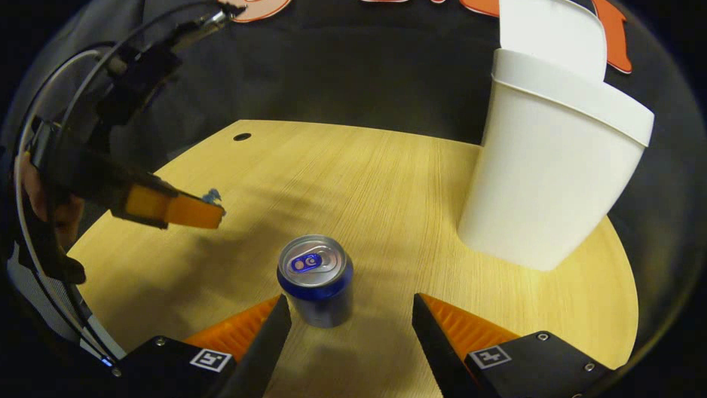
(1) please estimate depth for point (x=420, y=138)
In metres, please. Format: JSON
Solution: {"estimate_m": 0.516}
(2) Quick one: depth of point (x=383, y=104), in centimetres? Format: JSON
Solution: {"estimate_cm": 49.2}
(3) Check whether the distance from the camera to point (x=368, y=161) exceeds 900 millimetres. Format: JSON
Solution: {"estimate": false}
